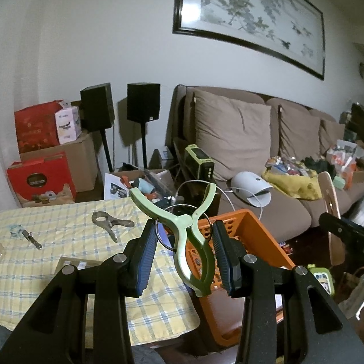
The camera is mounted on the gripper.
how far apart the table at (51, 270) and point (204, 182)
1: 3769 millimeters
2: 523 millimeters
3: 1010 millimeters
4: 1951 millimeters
2
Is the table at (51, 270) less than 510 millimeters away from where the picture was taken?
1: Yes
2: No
1
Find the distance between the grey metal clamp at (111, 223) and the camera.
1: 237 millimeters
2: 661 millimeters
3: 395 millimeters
3
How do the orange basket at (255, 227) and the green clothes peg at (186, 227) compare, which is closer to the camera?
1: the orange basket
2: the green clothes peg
2
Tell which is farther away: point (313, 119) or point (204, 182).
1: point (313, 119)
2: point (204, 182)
1
